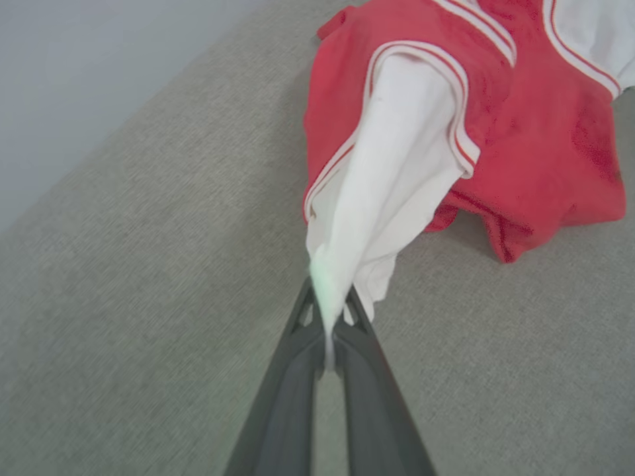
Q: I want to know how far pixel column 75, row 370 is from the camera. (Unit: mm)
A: 193 mm
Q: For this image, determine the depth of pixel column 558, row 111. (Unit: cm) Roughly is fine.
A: 20 cm
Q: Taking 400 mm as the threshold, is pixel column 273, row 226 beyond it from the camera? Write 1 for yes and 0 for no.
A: 0
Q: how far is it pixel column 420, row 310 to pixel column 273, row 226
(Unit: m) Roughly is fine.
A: 0.11 m
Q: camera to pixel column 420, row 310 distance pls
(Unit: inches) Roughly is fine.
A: 8 in
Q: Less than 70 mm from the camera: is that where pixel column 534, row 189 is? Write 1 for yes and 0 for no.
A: 0
